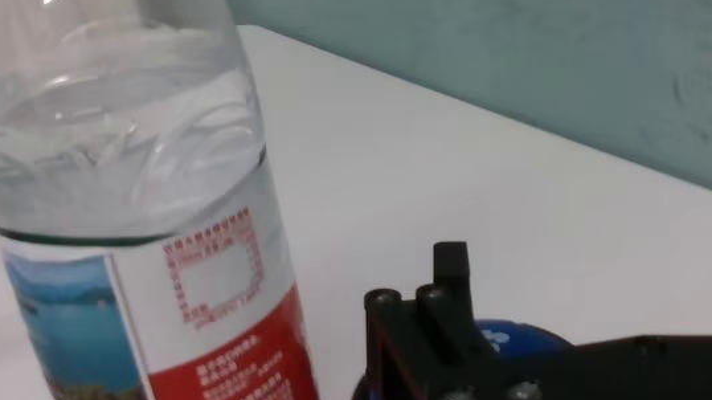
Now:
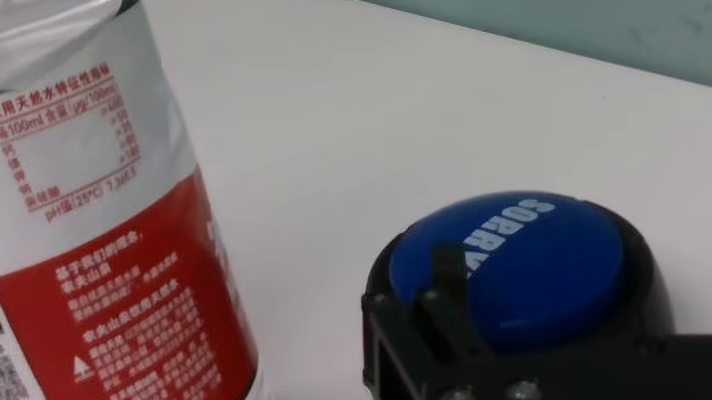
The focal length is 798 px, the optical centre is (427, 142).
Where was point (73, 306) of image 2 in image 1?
[206, 396]
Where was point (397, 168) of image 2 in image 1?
hidden
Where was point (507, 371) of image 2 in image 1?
on the gripper
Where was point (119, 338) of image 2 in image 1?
out of view
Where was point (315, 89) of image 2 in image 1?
[357, 171]
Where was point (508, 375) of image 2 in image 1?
on the gripper
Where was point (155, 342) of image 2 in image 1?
out of view
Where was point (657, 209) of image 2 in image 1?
hidden
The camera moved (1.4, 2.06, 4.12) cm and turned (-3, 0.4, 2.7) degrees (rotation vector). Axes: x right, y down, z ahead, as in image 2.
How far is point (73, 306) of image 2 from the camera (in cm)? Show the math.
In image 1: (206, 396)
Lens distortion: small
Corrected for the turn = (206, 396) rotated by (3, -0.4, -2.7) degrees = (215, 361)
Shift in x = 215 - 73 = 142 px
Pixels from centre = 215 - 427 = -212 px
Depth = (focal length * move right - pixels from centre * move ahead) / shift = (798 * 1.4 - (-212) * 4.12) / 142 = (1117.2 - (-873.44)) / 142 = 1990.64 / 142 = 14.0 cm
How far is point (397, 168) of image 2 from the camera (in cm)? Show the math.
In image 1: hidden, so can't triangulate
Depth ~ 30.8 cm
